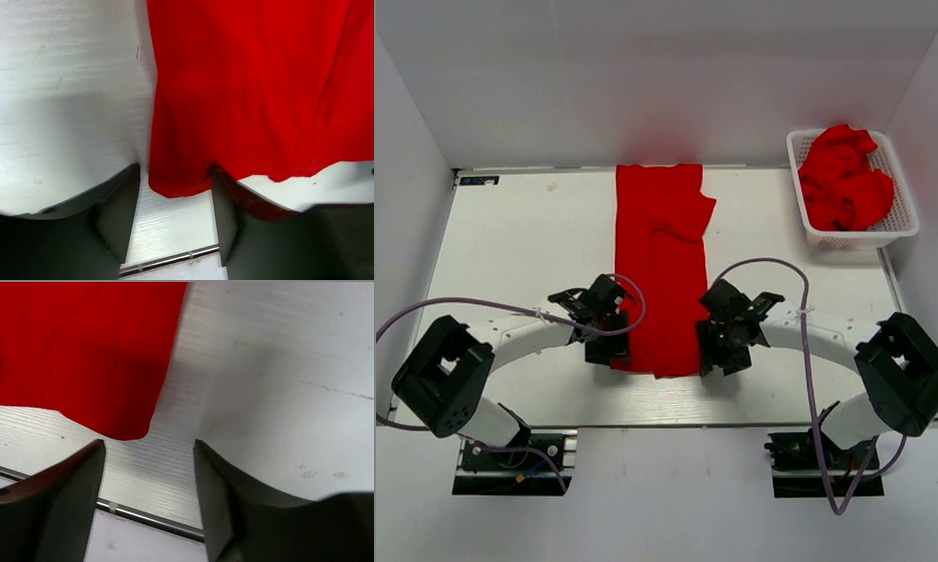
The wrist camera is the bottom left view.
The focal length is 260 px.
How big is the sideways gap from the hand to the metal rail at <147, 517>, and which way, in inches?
left 0.2 in
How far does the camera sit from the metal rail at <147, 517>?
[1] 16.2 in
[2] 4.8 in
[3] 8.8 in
3
